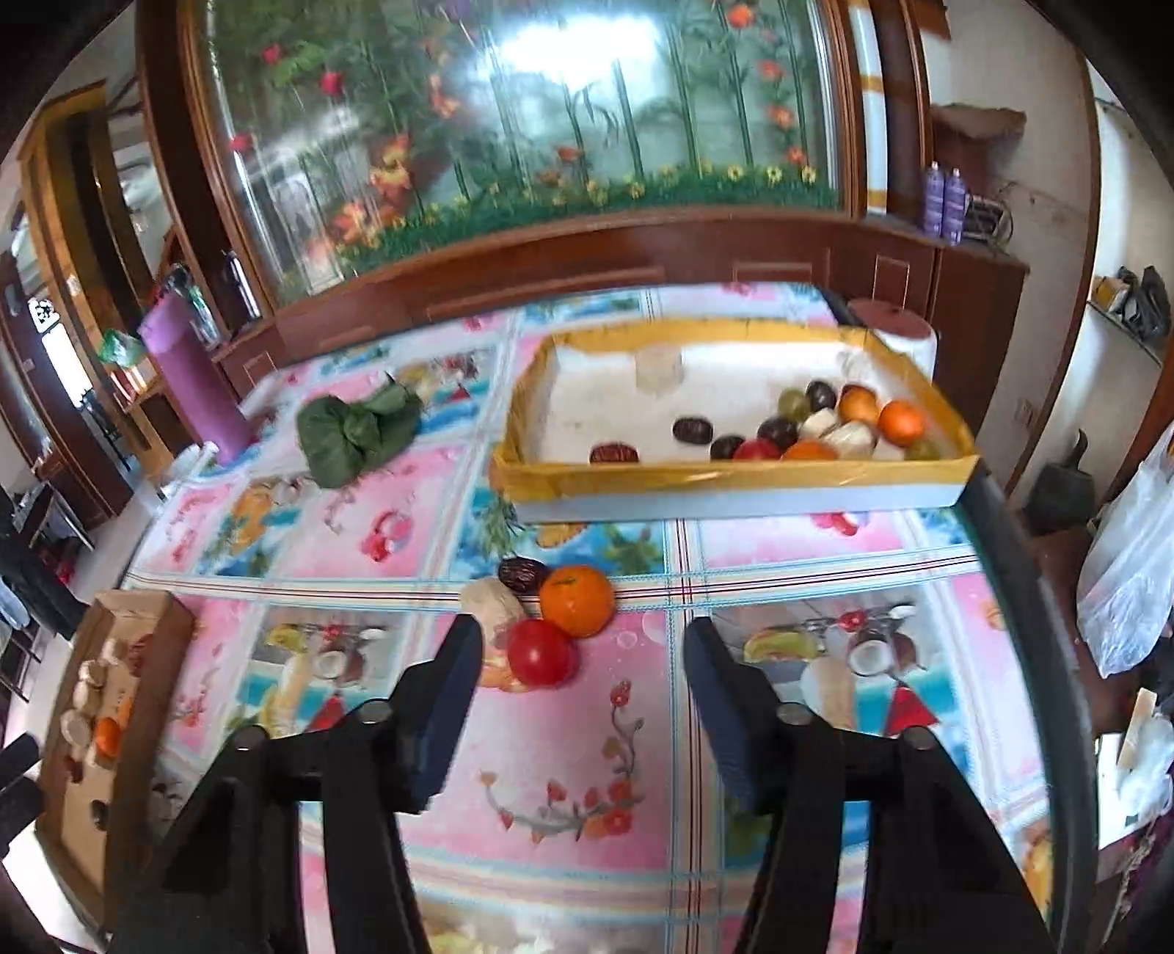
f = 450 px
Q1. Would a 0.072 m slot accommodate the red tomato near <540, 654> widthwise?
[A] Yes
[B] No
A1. A

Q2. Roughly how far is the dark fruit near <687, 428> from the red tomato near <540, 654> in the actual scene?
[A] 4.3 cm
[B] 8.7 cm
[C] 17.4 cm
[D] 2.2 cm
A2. C

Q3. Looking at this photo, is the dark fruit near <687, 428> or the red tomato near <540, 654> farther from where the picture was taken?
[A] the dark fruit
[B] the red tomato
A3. A

